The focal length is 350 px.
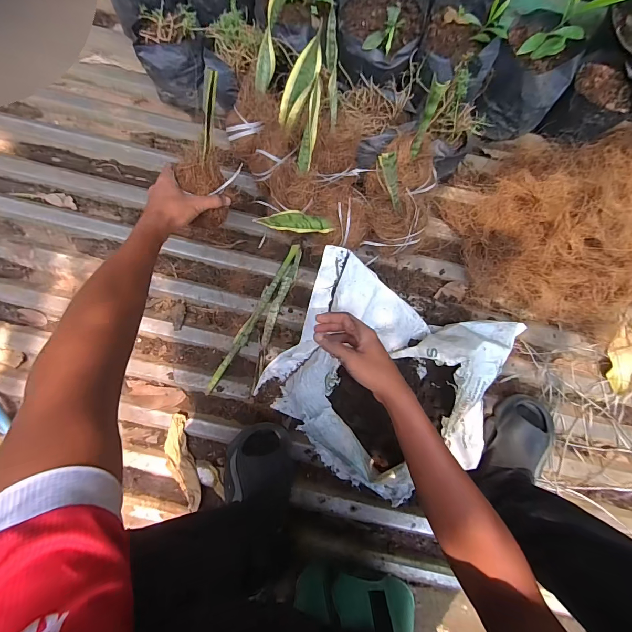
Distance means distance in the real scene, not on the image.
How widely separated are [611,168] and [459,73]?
1.134 feet

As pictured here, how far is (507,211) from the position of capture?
2.076 feet

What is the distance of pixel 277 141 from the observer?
1.974 ft

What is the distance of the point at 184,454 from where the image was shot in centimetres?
63.4

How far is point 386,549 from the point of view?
2.117 ft

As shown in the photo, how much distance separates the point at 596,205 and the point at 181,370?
0.816 meters

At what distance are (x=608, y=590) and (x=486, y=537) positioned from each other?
163 mm

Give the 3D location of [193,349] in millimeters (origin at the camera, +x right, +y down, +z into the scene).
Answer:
(-238, 65, 670)

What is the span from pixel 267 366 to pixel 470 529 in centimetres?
40.2

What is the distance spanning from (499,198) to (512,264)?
0.127 meters

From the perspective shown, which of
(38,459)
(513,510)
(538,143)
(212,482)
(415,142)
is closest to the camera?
(38,459)

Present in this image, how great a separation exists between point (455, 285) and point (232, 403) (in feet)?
1.620

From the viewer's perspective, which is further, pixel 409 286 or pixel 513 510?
pixel 409 286

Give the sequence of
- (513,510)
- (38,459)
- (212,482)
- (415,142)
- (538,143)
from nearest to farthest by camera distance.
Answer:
(38,459) < (513,510) < (415,142) < (212,482) < (538,143)

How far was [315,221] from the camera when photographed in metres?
0.584

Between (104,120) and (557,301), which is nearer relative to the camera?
(557,301)

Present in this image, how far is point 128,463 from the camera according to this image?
63.0cm

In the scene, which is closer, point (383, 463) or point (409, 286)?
point (383, 463)

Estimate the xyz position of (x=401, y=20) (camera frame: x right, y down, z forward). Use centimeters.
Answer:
(14.9, -51.4, 60.2)

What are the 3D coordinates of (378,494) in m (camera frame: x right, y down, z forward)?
(0.118, 0.334, 0.648)

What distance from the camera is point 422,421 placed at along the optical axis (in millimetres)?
419

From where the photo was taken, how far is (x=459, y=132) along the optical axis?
0.620m

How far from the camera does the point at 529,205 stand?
0.629 metres
